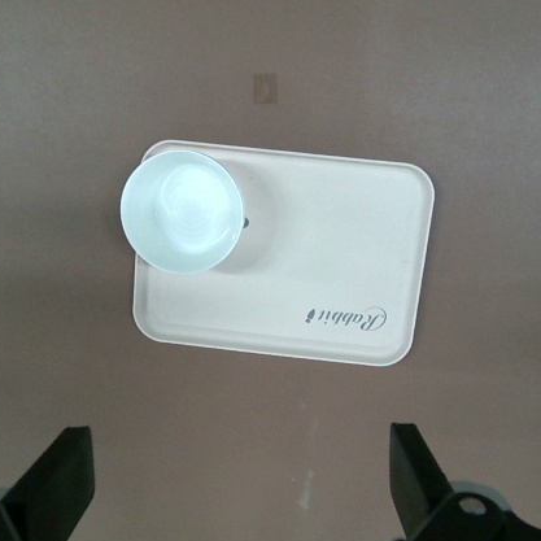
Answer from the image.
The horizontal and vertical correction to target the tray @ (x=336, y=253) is 8 centimetres right and 2 centimetres up.
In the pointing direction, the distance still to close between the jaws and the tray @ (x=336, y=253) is 38 centimetres.
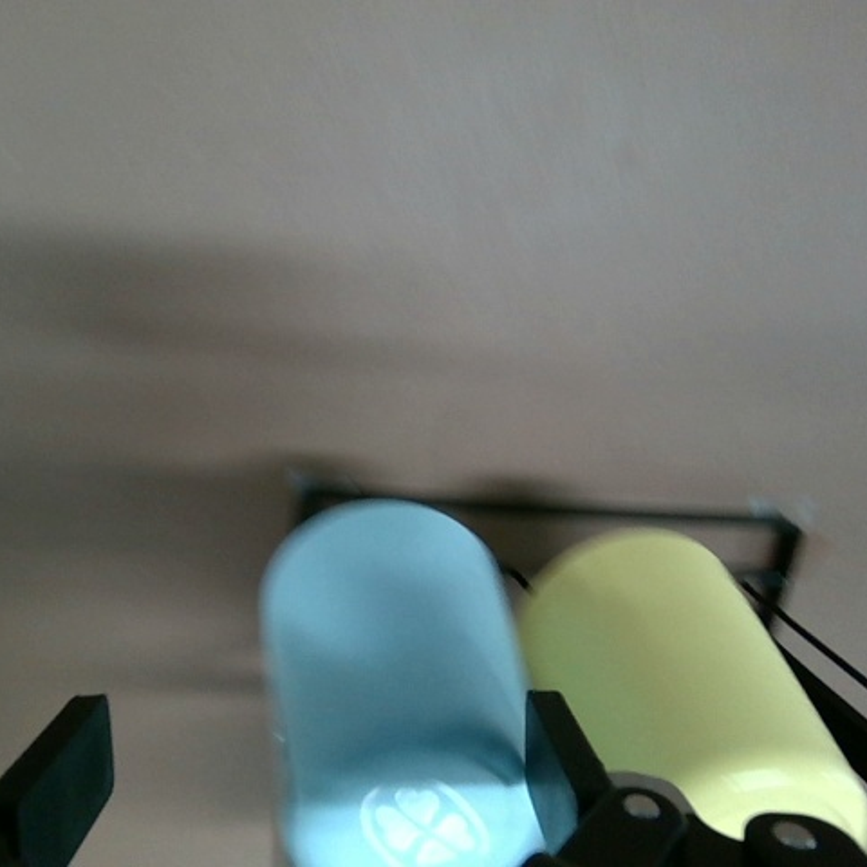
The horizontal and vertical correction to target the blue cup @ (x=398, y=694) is 2 centimetres right and 0 centimetres up.
